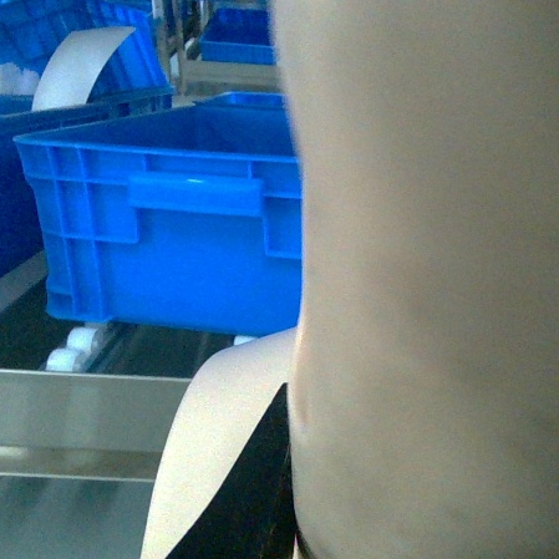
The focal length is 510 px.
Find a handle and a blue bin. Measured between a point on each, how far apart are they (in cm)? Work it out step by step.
Handle: pixel (230, 197), depth: about 35.4 cm
Blue bin: pixel (20, 30), depth: about 74.3 cm
Gap across the image: about 48.4 cm
Depth gap = 74.3 - 35.4 = 38.9 cm
Distance = sqrt(gap across the image^2 + depth gap^2) = sqrt(48.4^2 + 38.9^2) = 62.1 cm
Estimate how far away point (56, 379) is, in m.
0.352
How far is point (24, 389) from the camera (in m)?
0.354
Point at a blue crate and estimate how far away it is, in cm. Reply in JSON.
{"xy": [169, 211], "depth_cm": 38.6}
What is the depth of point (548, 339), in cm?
4.6
